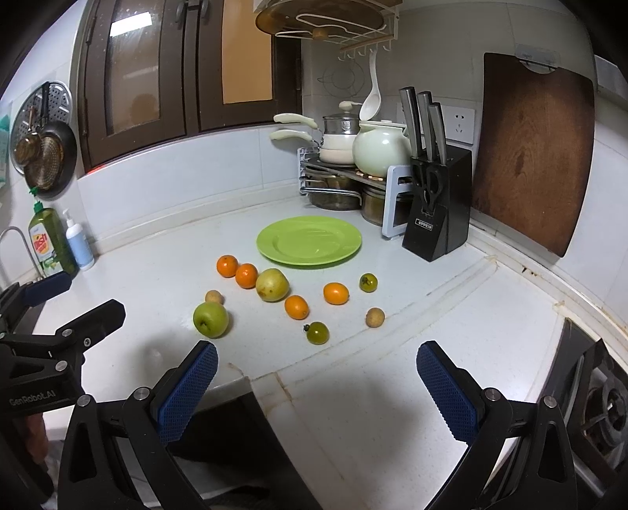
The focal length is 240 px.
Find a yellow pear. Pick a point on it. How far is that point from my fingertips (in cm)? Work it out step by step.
Where the fingertips would meet: pixel (319, 336), depth ≈ 12.9 cm
Yellow pear: pixel (272, 284), depth ≈ 34.6 cm
Ahead = object depth - fingertip depth = 34.6 - 12.9 = 21.7 cm
Right of the fingertips ≈ -6.7 cm
Down from the fingertips ≈ -1.5 cm
Total distance = √(ahead² + right² + down²) = √(21.7² + (-6.7)² + (-1.5)²) = 22.8 cm
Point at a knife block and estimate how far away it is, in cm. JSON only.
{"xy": [436, 208], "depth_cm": 41.3}
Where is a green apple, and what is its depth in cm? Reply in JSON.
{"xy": [210, 319], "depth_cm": 28.6}
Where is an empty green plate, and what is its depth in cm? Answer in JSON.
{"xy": [309, 241], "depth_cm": 52.2}
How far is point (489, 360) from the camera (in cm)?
25.6
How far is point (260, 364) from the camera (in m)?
0.274
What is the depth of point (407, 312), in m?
0.346
